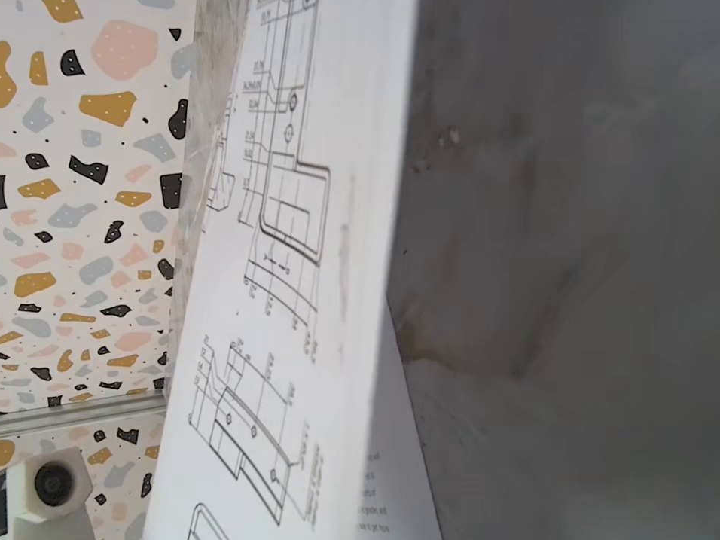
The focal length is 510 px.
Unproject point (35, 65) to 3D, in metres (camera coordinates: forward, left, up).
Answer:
(0.469, 0.302, 0.175)

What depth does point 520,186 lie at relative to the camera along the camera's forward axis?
125 millimetres

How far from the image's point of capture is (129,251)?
68.2 cm

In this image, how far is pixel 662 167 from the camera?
0.312 feet

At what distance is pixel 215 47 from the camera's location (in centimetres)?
38.9

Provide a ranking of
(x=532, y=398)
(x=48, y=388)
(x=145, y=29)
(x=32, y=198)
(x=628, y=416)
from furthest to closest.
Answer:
(x=48, y=388) > (x=32, y=198) > (x=145, y=29) > (x=532, y=398) > (x=628, y=416)

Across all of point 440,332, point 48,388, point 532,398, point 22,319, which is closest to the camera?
point 532,398

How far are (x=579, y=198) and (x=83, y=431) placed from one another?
1045 millimetres

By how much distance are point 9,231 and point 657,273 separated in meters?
0.689

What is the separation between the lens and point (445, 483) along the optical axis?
155 mm

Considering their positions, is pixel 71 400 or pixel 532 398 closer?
pixel 532 398

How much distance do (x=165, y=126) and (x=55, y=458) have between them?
1.296ft

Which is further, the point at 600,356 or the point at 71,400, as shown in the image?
the point at 71,400

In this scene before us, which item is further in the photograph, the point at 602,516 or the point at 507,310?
the point at 507,310

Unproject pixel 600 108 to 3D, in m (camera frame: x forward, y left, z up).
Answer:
(0.106, -0.047, 0.029)

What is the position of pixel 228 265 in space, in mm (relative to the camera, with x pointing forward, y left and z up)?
(171, 45, 1)

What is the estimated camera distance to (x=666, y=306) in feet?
0.311

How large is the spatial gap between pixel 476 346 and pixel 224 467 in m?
0.081

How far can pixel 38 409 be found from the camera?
0.898 meters

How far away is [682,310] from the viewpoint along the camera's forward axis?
0.303ft

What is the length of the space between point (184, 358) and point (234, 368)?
0.151 feet

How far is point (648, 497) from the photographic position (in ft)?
0.320

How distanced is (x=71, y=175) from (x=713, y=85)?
61.8 centimetres
